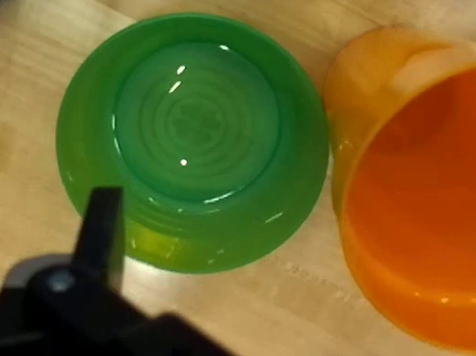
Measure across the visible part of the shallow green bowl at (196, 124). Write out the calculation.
Physical span ~ 12.1 cm
Edge pixels: (94, 50), (294, 233)
Span in the image = sqrt((294 - 94)**2 + (233 - 50)**2) = 271 px
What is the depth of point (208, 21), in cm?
29.4
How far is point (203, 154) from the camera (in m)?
0.343
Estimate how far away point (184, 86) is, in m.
0.333
